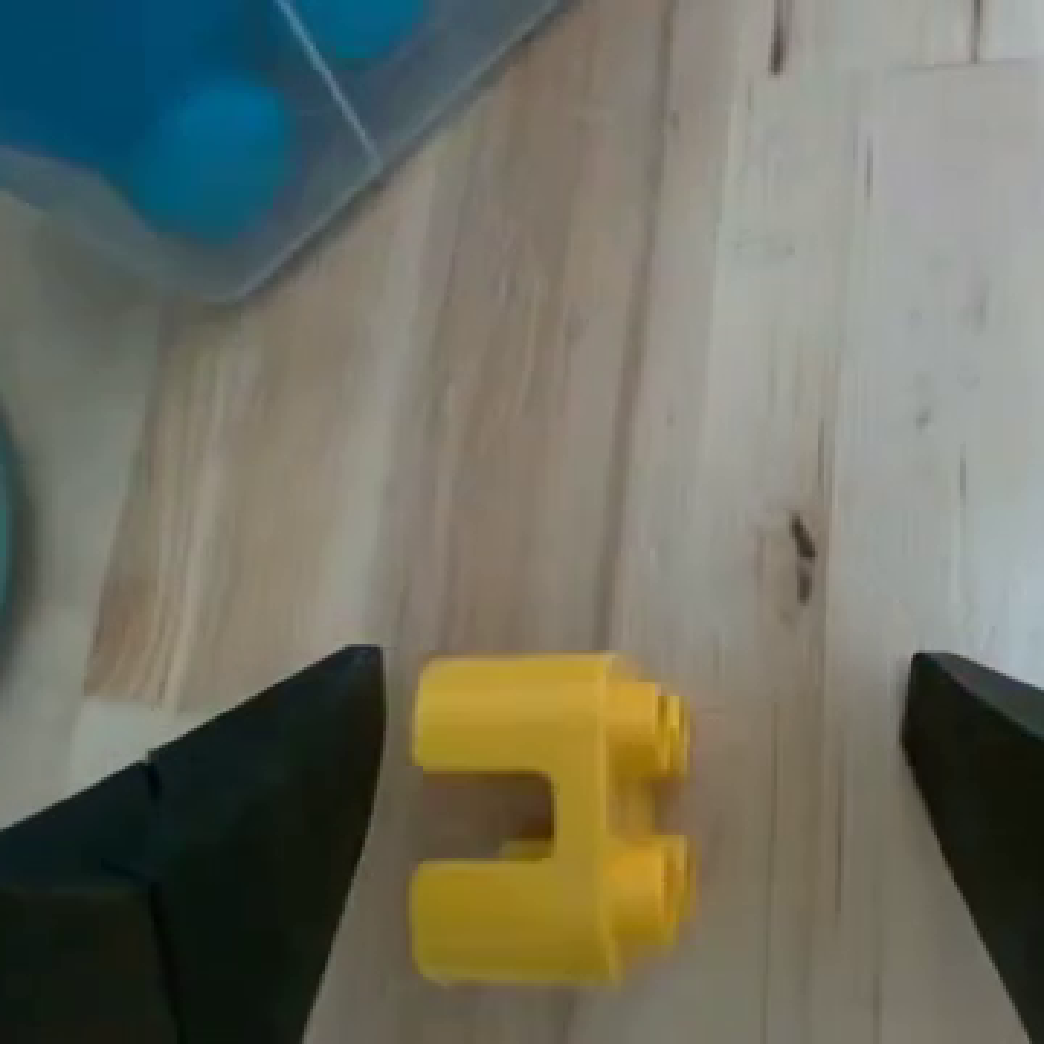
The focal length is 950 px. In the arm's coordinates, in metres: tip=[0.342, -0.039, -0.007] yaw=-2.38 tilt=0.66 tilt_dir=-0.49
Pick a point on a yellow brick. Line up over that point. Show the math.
Yellow brick: pixel (543, 848)
Going straight down, the gripper lands at: (655, 685)
Offset right in the picture ≈ -0.011 m
Offset up in the picture ≈ -0.017 m
Picture right, in the arm's axes = (cos(yaw), sin(yaw)) = (cos(-2.38), sin(-2.38)) = (-0.724, -0.690)
Picture up, in the arm's axes = (-sin(yaw), cos(yaw)) = (0.690, -0.724)
Move = offset right × picture right + offset up × picture up = -0.011 × (-0.724, -0.690) + (-0.017) × (0.690, -0.724) = (-0.004, 0.020) m
Target = tip + move = (0.342, -0.039) + (-0.004, 0.020) = (0.338, -0.019) m
Distance to move = √((-0.004)² + 0.020²) = 0.02040 m
Lined up to begin with (within 0.02 m)? 0.02040 ≥ 0.02, so no
